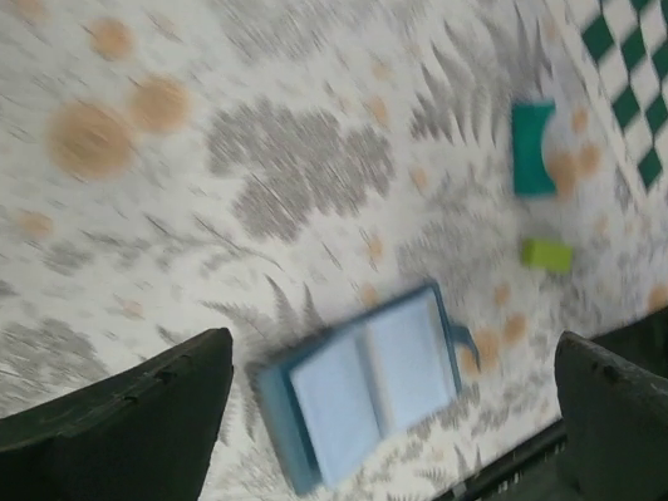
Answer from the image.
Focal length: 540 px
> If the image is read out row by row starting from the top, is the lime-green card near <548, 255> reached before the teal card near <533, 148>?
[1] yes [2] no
[2]
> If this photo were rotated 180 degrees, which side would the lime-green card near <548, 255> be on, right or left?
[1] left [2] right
[1]
